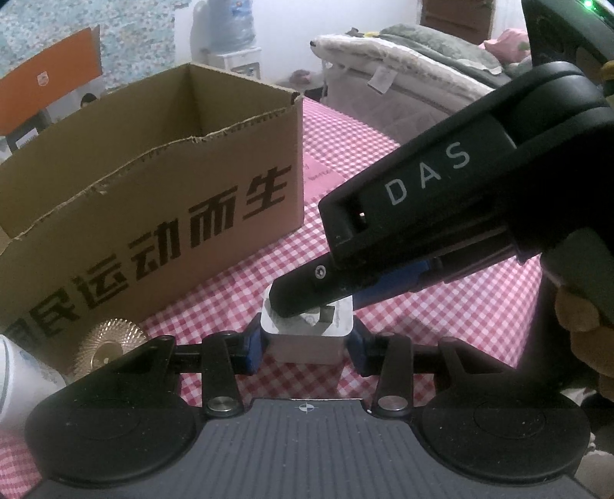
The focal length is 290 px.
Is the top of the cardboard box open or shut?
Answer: It is open.
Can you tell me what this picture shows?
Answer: A black gripper is closing around a small white object on a pink checked tablecloth, with a cardboard box beside it and a bed and a water dispenser in the background.
Can you see whether the point located at <307, 338> or the checked tablecloth located at <441, 319> is farther from the camera?
Answer: The checked tablecloth.
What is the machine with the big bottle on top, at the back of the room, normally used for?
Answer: It is used for dispensing drinking water.
Estimate how far from the lens the surface at <180, 147> is.
Answer: 11.8 cm.
